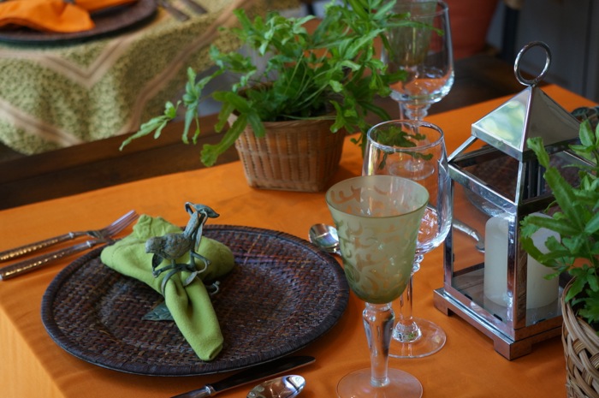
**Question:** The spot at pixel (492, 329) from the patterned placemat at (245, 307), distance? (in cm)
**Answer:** approx. 25.5 cm

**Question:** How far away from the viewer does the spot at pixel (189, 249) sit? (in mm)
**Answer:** approx. 1214 mm

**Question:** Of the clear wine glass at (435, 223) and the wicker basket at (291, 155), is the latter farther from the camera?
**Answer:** yes

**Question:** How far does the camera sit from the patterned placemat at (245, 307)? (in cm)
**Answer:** approx. 121.9 cm

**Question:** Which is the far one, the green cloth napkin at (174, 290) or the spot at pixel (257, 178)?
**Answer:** the spot at pixel (257, 178)

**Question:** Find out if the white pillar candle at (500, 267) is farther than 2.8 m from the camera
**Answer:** no

